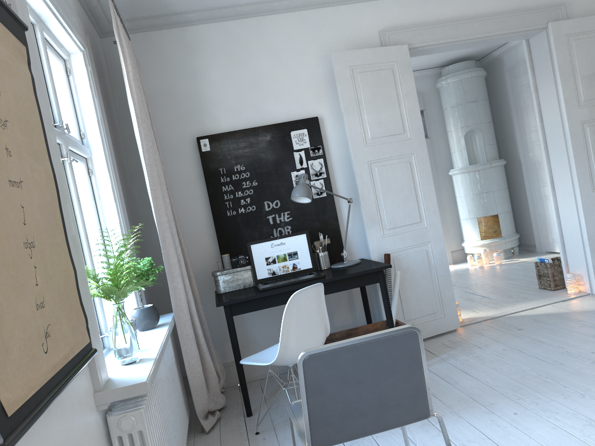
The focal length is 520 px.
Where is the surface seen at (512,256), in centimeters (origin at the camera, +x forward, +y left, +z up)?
(706, -295, -34)

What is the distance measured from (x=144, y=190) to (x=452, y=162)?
4.88 m

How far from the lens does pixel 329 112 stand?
4.08 m

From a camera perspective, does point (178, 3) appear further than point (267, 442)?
Yes

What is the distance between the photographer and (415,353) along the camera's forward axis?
67.2 inches

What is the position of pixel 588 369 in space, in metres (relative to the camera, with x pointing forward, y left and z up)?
(2.98, -1.68, -0.79)

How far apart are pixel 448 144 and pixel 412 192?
12.3ft

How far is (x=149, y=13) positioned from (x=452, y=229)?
5.29m

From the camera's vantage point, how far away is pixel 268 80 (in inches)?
157

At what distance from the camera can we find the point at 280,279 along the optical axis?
141 inches

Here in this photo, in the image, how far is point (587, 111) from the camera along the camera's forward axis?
4.36m

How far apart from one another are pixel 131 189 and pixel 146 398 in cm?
212

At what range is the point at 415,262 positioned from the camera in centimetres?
409

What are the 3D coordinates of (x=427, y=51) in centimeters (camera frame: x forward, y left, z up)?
(432, -109, 152)

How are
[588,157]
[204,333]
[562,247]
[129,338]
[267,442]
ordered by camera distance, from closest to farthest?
[129,338] → [267,442] → [204,333] → [588,157] → [562,247]

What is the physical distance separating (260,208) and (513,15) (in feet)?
8.73

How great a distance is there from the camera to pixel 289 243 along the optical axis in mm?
3655

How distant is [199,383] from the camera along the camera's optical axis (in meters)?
3.19

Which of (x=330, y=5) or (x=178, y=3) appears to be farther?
(x=330, y=5)

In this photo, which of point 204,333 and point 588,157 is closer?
point 204,333

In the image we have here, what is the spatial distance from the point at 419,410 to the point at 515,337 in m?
2.34

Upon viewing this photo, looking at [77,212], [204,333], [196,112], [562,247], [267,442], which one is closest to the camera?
[77,212]

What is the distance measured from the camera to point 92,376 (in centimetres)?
179
